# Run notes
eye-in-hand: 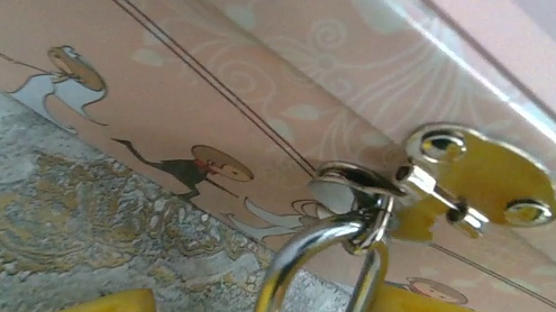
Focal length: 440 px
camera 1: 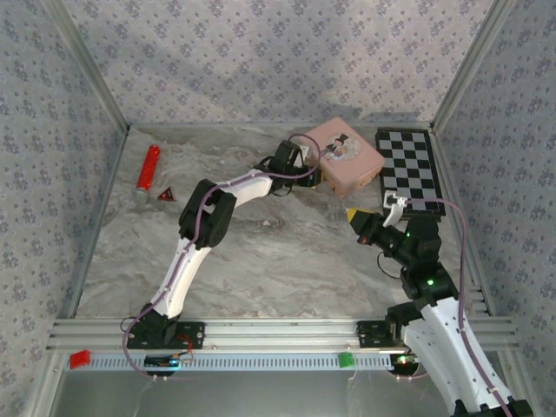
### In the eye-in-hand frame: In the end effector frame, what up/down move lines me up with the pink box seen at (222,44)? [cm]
up by 5.9

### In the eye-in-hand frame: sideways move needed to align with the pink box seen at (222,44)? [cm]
left by 0.5

